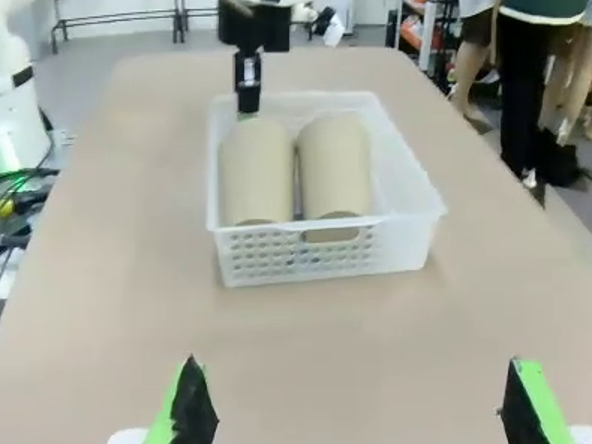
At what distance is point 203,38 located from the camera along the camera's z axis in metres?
3.684

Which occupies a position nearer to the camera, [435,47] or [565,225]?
[565,225]

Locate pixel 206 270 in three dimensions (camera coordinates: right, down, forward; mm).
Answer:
(-87, 47, 520)

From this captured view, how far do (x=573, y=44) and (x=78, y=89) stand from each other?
2.628 m

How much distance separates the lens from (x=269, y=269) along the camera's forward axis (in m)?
0.493

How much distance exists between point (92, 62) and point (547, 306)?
3.471 m

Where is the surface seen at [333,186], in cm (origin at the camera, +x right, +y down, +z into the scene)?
(3.5, -3.3, 51.5)

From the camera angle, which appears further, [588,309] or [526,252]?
[526,252]

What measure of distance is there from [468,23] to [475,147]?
179.1 centimetres

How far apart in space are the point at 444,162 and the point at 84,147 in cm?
49.3

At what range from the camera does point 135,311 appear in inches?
18.66

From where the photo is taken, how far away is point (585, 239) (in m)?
1.897

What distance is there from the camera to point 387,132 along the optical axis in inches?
24.46

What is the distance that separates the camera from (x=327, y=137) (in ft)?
1.830

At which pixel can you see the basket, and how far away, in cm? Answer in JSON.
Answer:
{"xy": [327, 257], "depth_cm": 49.0}

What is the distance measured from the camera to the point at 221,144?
0.583 meters

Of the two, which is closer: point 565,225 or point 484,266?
point 484,266

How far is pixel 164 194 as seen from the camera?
0.628 metres
